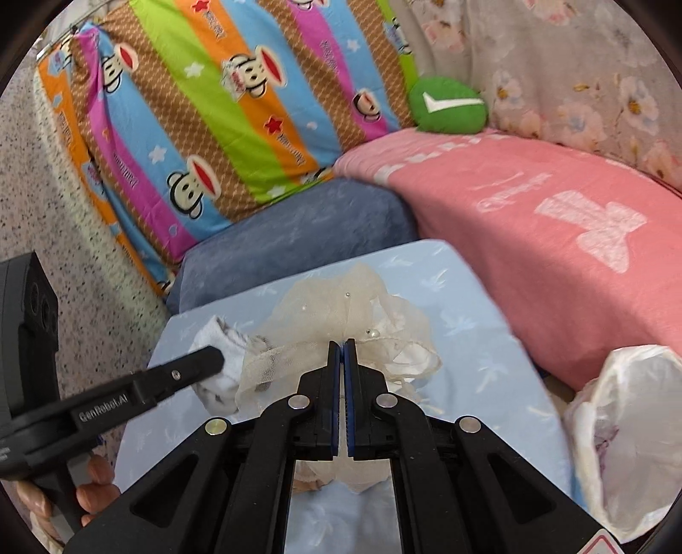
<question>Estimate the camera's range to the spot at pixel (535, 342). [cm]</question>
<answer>~39.2 centimetres</answer>
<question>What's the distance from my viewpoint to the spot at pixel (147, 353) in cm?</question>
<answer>~73.2 centimetres</answer>
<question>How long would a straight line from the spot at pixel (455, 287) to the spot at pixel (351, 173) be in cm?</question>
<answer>~69.2 centimetres</answer>
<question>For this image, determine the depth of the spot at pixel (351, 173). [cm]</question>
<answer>~90.8 centimetres</answer>
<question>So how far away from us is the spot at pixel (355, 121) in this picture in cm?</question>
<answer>~90.6 centimetres</answer>
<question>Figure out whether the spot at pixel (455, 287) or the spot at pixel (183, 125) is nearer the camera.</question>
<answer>The spot at pixel (455, 287)</answer>
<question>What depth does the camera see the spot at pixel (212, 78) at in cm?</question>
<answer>~57.9 centimetres</answer>
